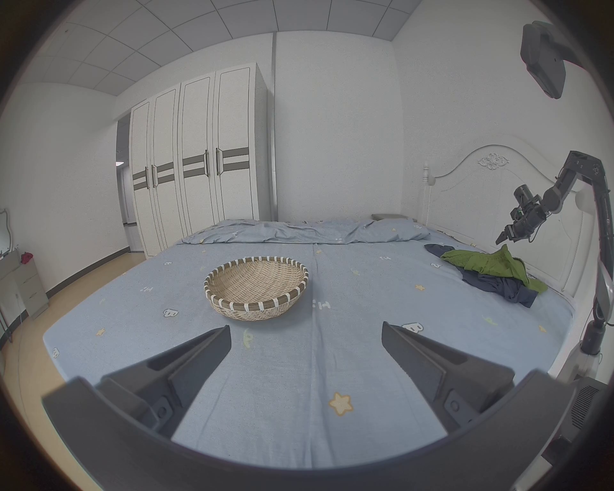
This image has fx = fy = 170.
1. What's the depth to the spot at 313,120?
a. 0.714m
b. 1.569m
b
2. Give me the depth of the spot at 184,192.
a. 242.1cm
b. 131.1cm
b
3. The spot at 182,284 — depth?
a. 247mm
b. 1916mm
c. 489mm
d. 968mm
c
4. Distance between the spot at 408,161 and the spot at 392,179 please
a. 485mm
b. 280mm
b
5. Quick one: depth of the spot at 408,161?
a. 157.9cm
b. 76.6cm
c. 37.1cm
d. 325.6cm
a
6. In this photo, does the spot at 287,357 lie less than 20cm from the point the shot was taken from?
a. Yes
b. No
b
